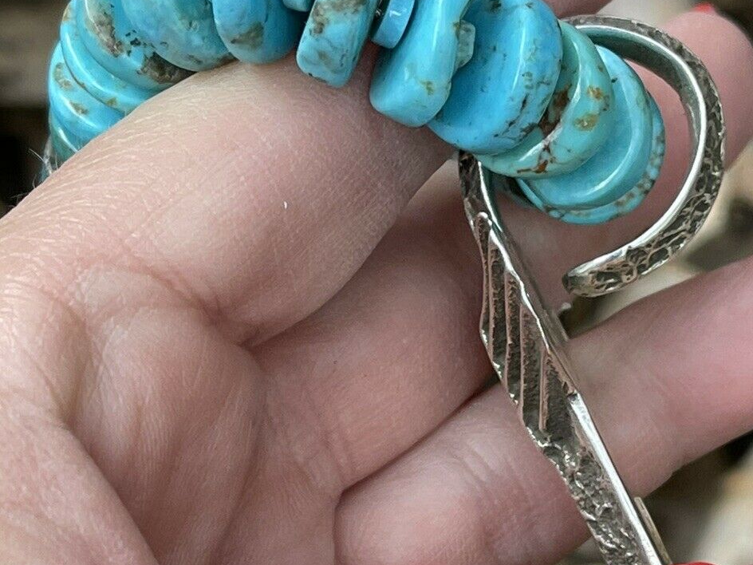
### Checking: how far is the sterling silver pendant seen at (x=628, y=515) from my camera right now?
Approximately 0.201 m.

### How far back from the lens is the silver loop seen at (x=699, y=167)?
Approximately 0.197 m.

### Tell me the distance between the sterling silver pendant seen at (x=628, y=515) and the chunky turquoise bead seen at (x=427, y=41).
Approximately 0.054 m.

